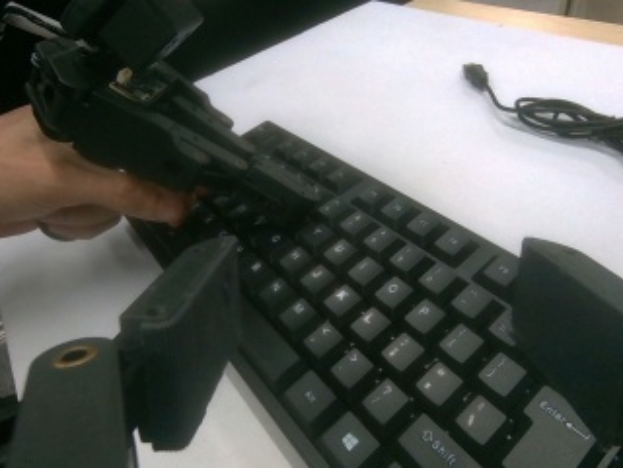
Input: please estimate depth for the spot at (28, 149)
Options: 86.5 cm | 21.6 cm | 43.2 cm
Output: 21.6 cm
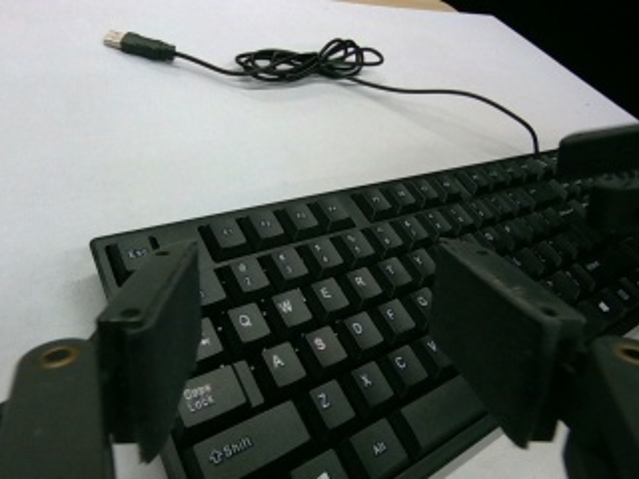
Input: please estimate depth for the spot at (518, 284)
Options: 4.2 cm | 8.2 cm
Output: 8.2 cm
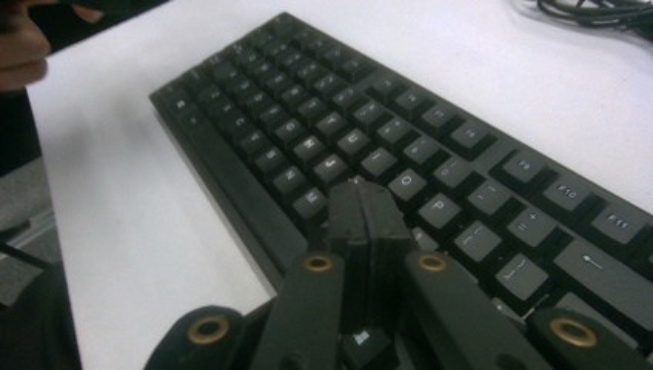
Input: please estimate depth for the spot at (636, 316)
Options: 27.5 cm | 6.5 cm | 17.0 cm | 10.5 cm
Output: 10.5 cm
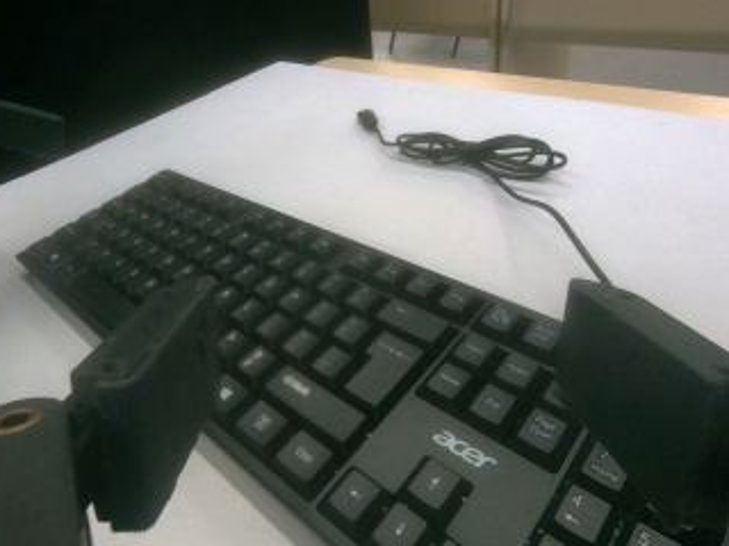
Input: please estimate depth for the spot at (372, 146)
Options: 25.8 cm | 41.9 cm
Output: 41.9 cm
